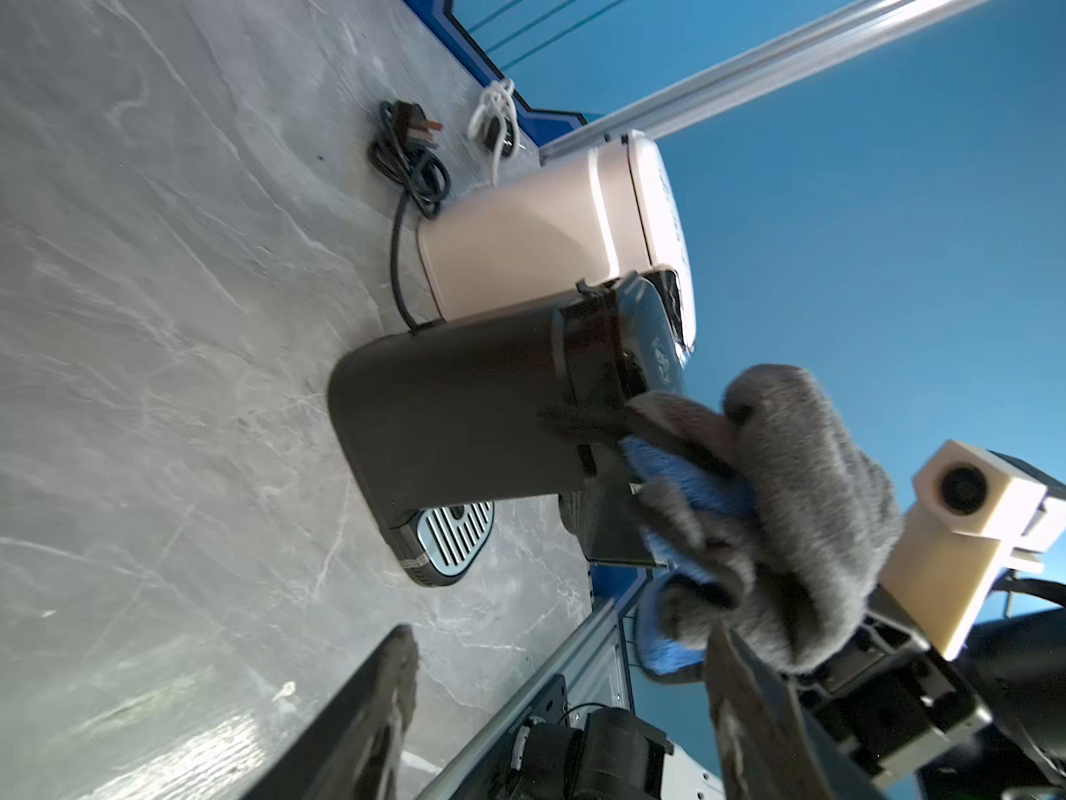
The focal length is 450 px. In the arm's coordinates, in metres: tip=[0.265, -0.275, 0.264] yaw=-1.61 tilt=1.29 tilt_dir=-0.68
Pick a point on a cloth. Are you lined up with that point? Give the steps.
Cloth: pixel (804, 499)
Spot straight below the gripper: (47, 624)
Gap right in the image ≈ 0.077 m
Gap up in the image ≈ 0.038 m
Image right, in the arm's axes = (cos(yaw), sin(yaw)) = (cos(-1.61), sin(-1.61)) = (-0.039, -0.999)
Image up, in the arm's axes = (-sin(yaw), cos(yaw)) = (0.999, -0.039)
Move = gap right × image right + gap up × image up = 0.077 × (-0.039, -0.999) + 0.038 × (0.999, -0.039) = (0.035, -0.078) m
Goal = tip + move = (0.265, -0.275) + (0.035, -0.078) = (0.300, -0.353) m
Length of the move = √(0.035² + (-0.078)²) = 0.085 m
Lined up (within 0.02 m)? 0.085 ≥ 0.02, so no
